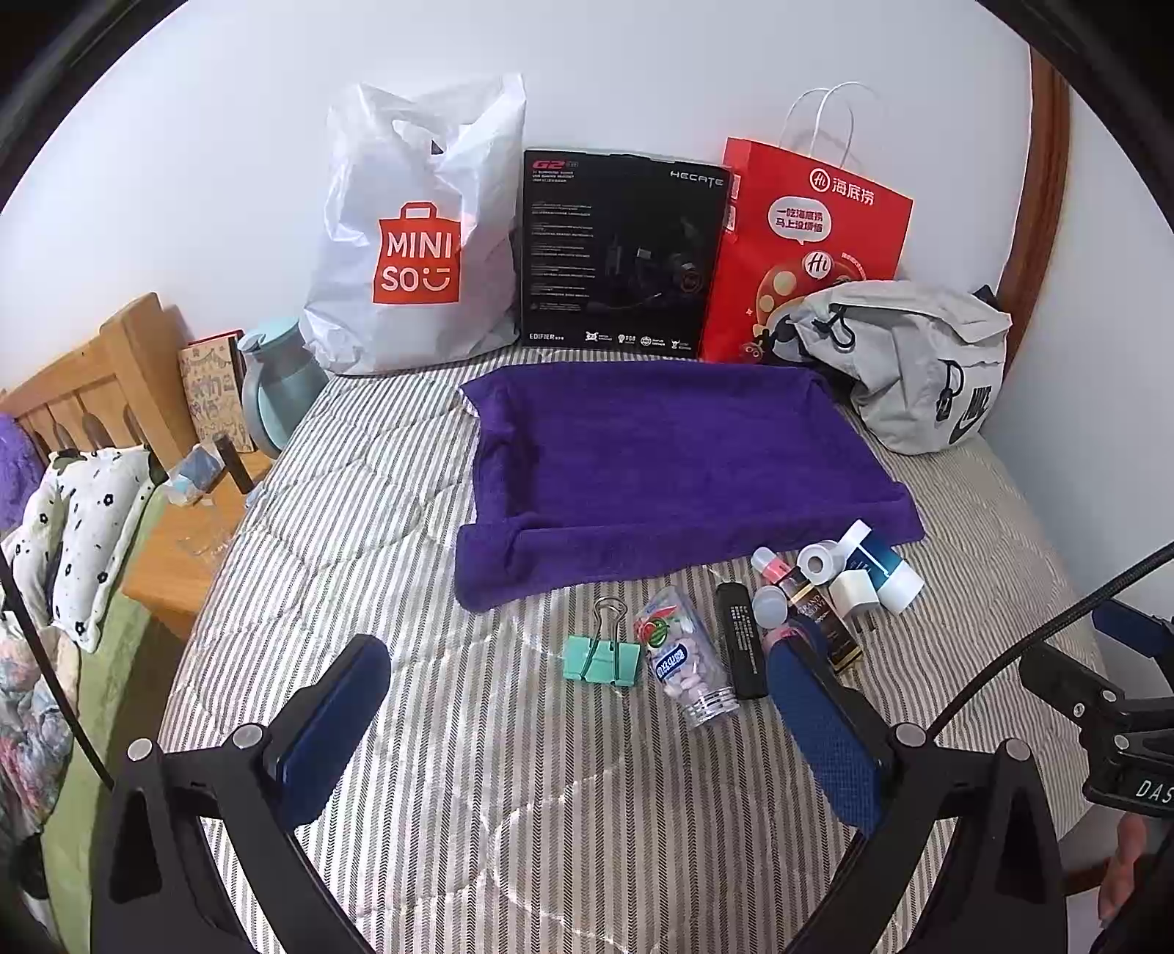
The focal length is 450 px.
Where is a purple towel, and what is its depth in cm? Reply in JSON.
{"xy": [605, 468], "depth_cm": 36.2}
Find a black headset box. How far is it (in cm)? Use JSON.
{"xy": [621, 233], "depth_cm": 40.0}
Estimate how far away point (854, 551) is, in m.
0.288
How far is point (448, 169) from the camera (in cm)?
32.7
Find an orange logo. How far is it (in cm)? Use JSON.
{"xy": [417, 269], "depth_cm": 35.7}
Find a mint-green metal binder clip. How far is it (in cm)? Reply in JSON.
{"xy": [609, 664], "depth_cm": 24.7}
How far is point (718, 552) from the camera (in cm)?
30.1
